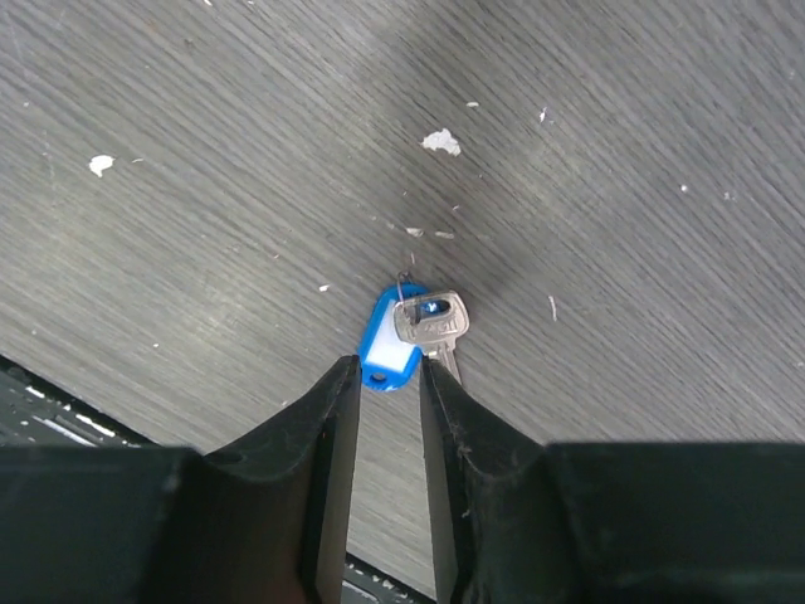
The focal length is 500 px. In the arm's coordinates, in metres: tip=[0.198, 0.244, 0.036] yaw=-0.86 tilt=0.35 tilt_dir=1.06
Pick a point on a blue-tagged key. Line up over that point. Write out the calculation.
Blue-tagged key: at (409, 330)
Spot straight below the gripper: (398, 323)
Offset right in the picture ≈ 0.004 m
Offset up in the picture ≈ -0.002 m
Picture right, in the arm's axes = (cos(yaw), sin(yaw)) = (cos(-0.86), sin(-0.86)) = (0.652, -0.758)
Picture up, in the arm's axes = (-sin(yaw), cos(yaw)) = (0.758, 0.652)
Move = offset right · picture right + offset up · picture up = 0.004 · (0.652, -0.758) + (-0.002) · (0.758, 0.652) = (0.001, -0.004) m
Target = tip + move = (0.198, 0.244) + (0.001, -0.004) = (0.199, 0.240) m
Distance to move = √(0.001² + (-0.004)²) = 0.004 m
Lined up before the move (within 0.02 m)? 0.004 < 0.02, so yes
